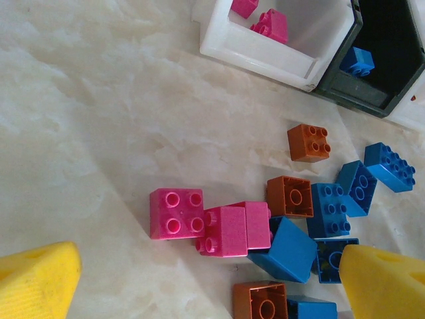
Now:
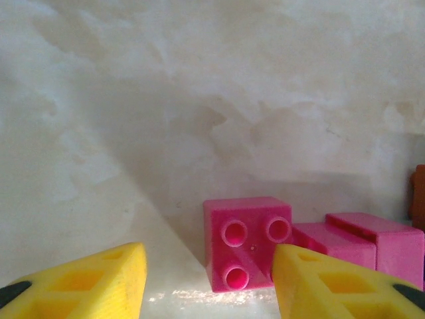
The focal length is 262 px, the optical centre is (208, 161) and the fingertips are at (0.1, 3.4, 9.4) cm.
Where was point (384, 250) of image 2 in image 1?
[249, 210]
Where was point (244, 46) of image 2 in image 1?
[174, 109]
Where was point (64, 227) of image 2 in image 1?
[52, 204]
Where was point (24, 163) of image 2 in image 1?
[30, 158]
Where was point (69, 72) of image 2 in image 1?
[70, 108]
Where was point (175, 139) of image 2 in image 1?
[133, 154]
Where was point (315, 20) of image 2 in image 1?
[211, 102]
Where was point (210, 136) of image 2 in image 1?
[154, 154]
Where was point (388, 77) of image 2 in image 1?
[249, 135]
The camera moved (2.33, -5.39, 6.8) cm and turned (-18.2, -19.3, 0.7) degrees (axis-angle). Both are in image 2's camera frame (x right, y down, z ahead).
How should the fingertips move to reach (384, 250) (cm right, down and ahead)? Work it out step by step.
Match in image 1: (249, 210)
Lens distortion: small
Corrected for the turn = (249, 210) rotated by (18.2, 19.3, -0.7) degrees = (348, 125)
Parallax in y = 125 - 250 = -125 px
Pixels from centre = 125 - 161 = -36 px
Depth = (focal length · move down - pixels from centre · move ahead) / parallax = (262 · (-5.39) - (-36) · 6.8) / (-125) = (-1412.18 - (-244.8)) / (-125) = -1167.38 / (-125) = 9.3 cm
Right of the camera ≈ 6.4 cm
Down from the camera ≈ 3.2 cm
Offset = (right, down, depth) - fingertips = (6.4, 3.2, 9.3) - (0.1, 3.4, 9.4) = (6.3, -0.2, -0.1) cm
Would closing now pinch that exact spot? no
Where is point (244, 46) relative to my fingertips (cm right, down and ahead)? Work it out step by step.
Match in image 1: (174, 109)
Lens distortion: small
Corrected for the turn = (174, 109) rotated by (18.2, 19.3, -0.7) degrees = (264, 11)
Parallax in y = 11 - 46 = -35 px
Pixels from centre = 11 - 161 = -150 px
Depth = (focal length · move down - pixels from centre · move ahead) / parallax = (262 · (-5.39) - (-150) · 6.8) / (-35) = (-1412.18 - (-1020)) / (-35) = -392.18 / (-35) = 11.2 cm
Right of the camera = (x - centre x) · depth / focal length = (244 - 208) · 11.2 / 262 = 1.5 cm
Down from the camera = (y - centre y) · depth / focal length = (46 - 161) · 11.2 / 262 = -4.9 cm
Offset = (right, down, depth) - fingertips = (1.5, -4.9, 11.2) - (0.1, 3.4, 9.4) = (1.4, -8.3, 1.8) cm
Would closing now pinch that exact spot? no
